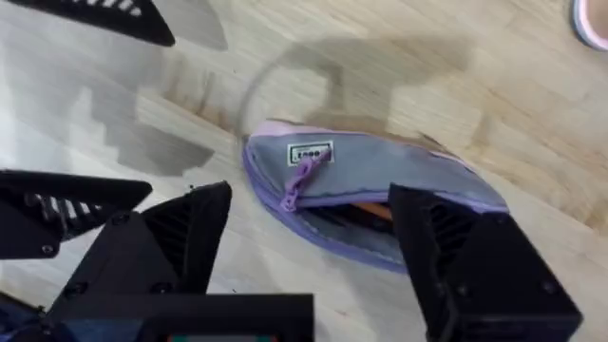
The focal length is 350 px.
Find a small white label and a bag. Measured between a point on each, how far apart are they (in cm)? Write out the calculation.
Small white label: at (302, 150), depth ≈ 29.4 cm
Bag: at (321, 171), depth ≈ 27.7 cm
Offset across the image ≈ 2.3 cm
Depth offset = 29.4 − 27.7 = 1.7 cm
Straight-line distance = √(offset across the image² + depth offset²) = √(2.3² + 1.7²) = 2.9 cm
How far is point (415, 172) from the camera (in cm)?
26.3
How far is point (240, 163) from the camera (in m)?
0.35
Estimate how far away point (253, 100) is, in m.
0.34
